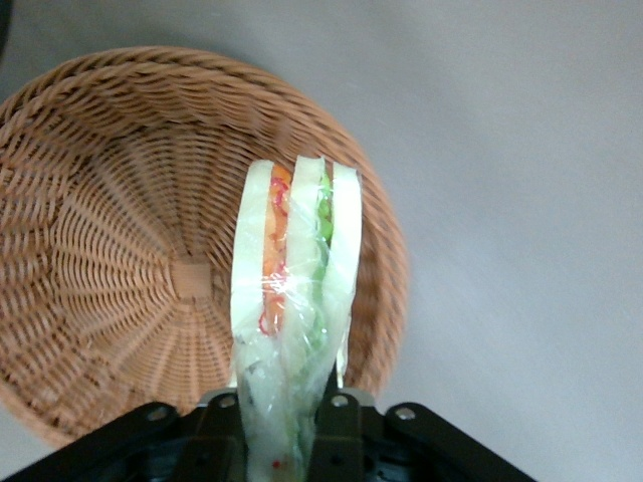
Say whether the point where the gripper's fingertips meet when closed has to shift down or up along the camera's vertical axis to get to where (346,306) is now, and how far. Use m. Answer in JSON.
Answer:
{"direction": "up", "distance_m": 0.032}

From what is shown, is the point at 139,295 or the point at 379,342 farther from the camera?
the point at 139,295

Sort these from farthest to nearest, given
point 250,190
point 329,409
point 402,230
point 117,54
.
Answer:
point 402,230 → point 117,54 → point 250,190 → point 329,409

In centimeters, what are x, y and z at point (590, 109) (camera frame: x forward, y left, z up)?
(27.7, -19.0, 9.7)

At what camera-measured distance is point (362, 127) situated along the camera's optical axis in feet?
0.908

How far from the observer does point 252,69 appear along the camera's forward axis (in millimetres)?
218

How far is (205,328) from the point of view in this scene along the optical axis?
0.971ft

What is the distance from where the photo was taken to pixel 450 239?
0.294 meters

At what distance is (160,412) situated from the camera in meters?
0.111

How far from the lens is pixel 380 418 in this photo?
11.4 cm

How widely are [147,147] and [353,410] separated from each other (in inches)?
9.26

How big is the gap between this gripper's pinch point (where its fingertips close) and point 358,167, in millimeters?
121

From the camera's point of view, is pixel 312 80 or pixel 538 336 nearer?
pixel 312 80

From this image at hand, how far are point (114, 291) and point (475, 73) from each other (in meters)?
0.304

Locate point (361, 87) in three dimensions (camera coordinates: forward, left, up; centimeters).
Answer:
(27.1, -2.6, 11.1)

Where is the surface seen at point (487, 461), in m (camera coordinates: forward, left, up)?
(0.090, -0.038, -0.050)

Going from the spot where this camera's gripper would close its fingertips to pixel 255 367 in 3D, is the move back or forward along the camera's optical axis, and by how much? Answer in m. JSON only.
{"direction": "back", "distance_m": 0.044}

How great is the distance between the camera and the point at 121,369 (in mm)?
303

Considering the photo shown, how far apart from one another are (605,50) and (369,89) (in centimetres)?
16.5

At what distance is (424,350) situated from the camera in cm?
31.3

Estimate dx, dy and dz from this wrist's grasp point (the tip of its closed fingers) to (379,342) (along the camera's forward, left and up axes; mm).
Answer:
(87, -48, -10)

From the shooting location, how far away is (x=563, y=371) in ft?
1.045

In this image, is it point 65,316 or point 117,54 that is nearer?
point 117,54

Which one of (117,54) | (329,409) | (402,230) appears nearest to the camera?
(329,409)

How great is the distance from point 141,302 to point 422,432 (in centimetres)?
25.0

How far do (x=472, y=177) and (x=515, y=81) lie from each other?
7.1 cm

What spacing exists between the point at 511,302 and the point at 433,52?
0.643ft
